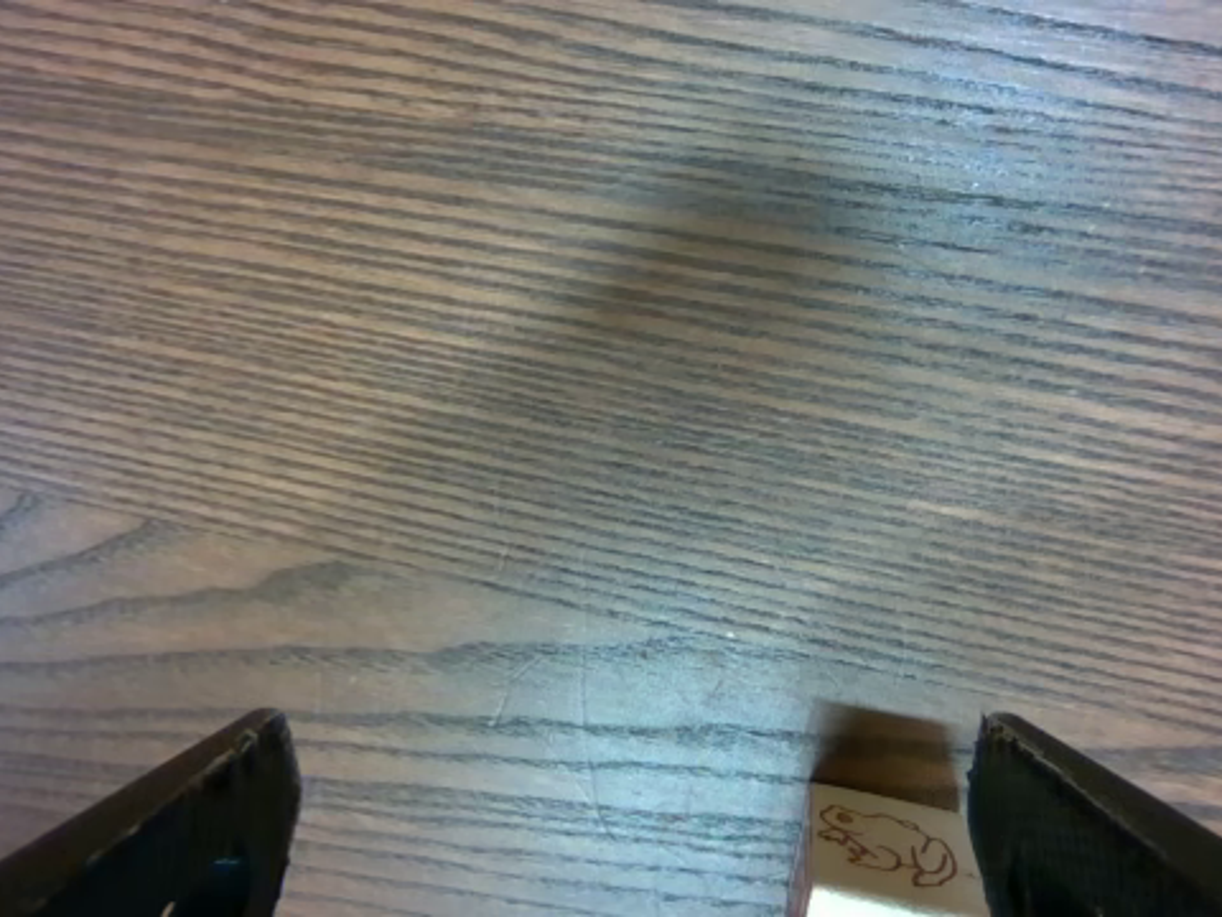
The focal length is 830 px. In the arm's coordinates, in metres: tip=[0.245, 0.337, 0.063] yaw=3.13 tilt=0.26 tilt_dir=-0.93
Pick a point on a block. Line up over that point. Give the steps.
Block: at (887, 862)
Where the gripper would land: (687, 555)
Offset right in the picture: about 0.039 m
Offset up in the picture: about -0.047 m
Picture right, in the arm's axes = (cos(yaw), sin(yaw)) = (cos(3.13), sin(3.13)) = (-1.000, 0.012)
Picture up, in the arm's axes = (-sin(yaw), cos(yaw)) = (-0.012, -1.000)
Move = offset right * picture right + offset up * picture up = 0.039 * (-1.000, 0.012) + (-0.047) * (-0.012, -1.000) = (-0.038, 0.047) m
Goal = tip + move = (0.245, 0.337) + (-0.038, 0.047) = (0.207, 0.384) m
Length of the move = sqrt((-0.038)^2 + 0.047^2) = 0.060 m
Lined up already (within 0.02 m)? 0.060 >= 0.02, so no
